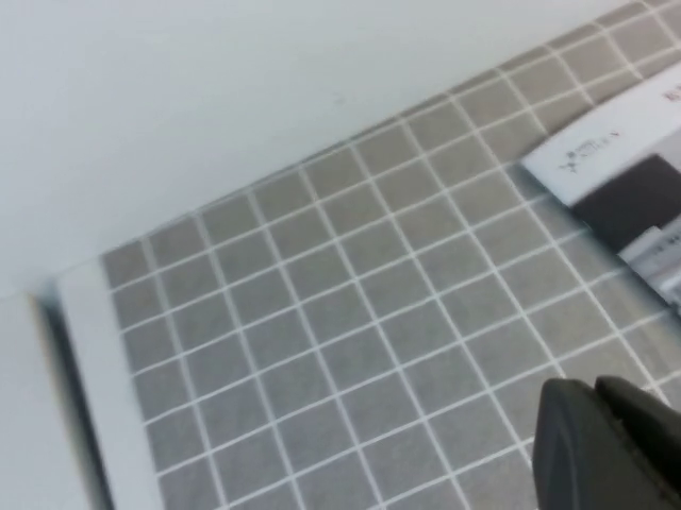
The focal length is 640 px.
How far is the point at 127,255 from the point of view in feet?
1.904

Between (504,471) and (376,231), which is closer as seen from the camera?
(504,471)

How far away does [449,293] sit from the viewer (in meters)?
0.500

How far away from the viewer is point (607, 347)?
0.455 metres

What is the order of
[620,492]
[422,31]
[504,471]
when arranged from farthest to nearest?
1. [422,31]
2. [504,471]
3. [620,492]

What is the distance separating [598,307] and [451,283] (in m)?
0.107

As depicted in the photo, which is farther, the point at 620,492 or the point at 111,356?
the point at 111,356

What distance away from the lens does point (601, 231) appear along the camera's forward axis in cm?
49.8

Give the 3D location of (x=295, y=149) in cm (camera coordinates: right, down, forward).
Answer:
(-3.7, -10.3, 57.4)

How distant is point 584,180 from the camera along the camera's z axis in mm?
523

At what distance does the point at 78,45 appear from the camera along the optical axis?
0.409m

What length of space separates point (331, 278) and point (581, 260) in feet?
0.639

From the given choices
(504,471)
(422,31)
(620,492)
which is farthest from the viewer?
(422,31)

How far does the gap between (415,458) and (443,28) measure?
1.123ft

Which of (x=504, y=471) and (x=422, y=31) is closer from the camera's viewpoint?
(x=504, y=471)

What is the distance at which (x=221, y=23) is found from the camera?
0.440 metres

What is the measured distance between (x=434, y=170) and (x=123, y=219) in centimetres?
27.3

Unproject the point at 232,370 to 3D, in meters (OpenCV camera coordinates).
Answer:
(-0.081, 0.083, 0.501)

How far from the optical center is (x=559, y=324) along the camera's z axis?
471mm

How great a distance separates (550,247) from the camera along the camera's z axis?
19.87 inches

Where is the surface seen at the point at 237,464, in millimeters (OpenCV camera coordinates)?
(-70, 144, 460)

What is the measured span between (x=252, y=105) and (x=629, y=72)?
0.340 metres

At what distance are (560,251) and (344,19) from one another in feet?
0.794
